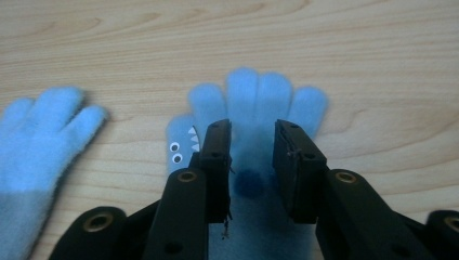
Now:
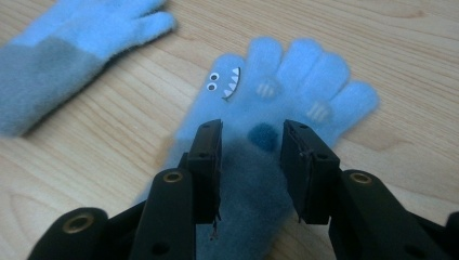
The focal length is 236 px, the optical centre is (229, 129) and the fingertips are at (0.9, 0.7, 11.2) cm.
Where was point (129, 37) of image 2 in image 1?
[66, 151]
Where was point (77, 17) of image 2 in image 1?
out of view
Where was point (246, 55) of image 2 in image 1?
[191, 110]
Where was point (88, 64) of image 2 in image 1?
[35, 203]
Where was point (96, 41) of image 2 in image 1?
[32, 174]
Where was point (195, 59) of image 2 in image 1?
[143, 135]
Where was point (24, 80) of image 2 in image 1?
out of view
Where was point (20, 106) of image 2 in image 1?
out of view
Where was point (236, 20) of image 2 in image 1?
[161, 78]
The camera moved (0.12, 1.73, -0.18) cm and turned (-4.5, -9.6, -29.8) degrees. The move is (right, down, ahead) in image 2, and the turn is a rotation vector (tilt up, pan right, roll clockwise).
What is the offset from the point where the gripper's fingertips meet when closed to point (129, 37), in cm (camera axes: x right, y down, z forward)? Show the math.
Match in image 1: (66, 151)
Lens distortion: small
Without the rotation = (66, 151) rotated by (4.5, 9.6, 29.8) degrees = (130, 65)
Shift in y = 65 − 37 = 28 px
Pixels from centre = 65 − 129 = -64 px
Depth = (focal length × move down − pixels from centre × move ahead) / shift = (236 × 1.73 − (-64) × (-0.18)) / 28 = (408.28 − 11.52) / 28 = 396.76 / 28 = 14.2 cm
Right of the camera = (x − centre x) × depth / focal length = (129 − 229) × 14.2 / 236 = -6.0 cm
Down from the camera = (y − centre y) × depth / focal length = (37 − 129) × 14.2 / 236 = -5.5 cm
Offset = (right, down, depth) − fingertips = (-6.0, -5.5, 14.2) − (0.9, 0.7, 11.2) = (-6.9, -6.2, 3.0) cm
Would the fingertips close on that exact spot? no
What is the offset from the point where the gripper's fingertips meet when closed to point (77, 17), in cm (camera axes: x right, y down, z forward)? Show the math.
Match in image 1: out of view, so can't triangulate
Estimated depth ≈ 14.8 cm
Right of the camera = (x − centre x) × depth / focal length = (77 − 229) × 14.8 / 236 = -9.5 cm
Down from the camera = (y − centre y) × depth / focal length = (17 − 129) × 14.8 / 236 = -7.0 cm
Offset = (right, down, depth) − fingertips = (-9.5, -7.0, 14.8) − (0.9, 0.7, 11.2) = (-10.4, -7.7, 3.6) cm
Would the fingertips close on that exact spot? no
